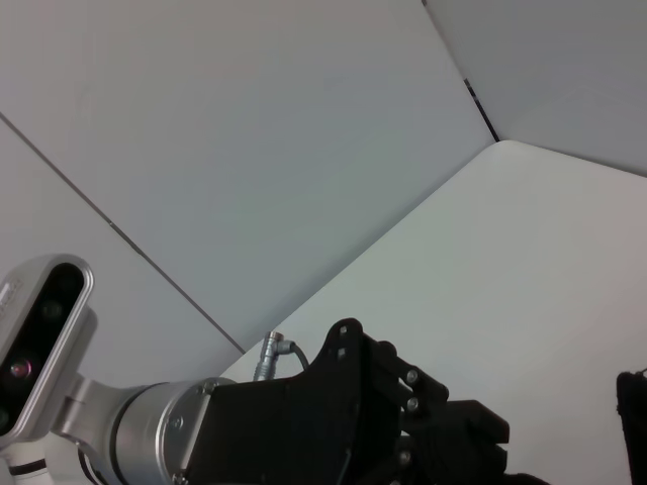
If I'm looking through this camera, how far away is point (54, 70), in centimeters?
56.5
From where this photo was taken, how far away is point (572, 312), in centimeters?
48.9
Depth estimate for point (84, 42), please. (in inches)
22.3
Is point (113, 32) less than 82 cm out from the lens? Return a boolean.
True
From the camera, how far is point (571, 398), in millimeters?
435
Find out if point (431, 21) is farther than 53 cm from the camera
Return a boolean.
True
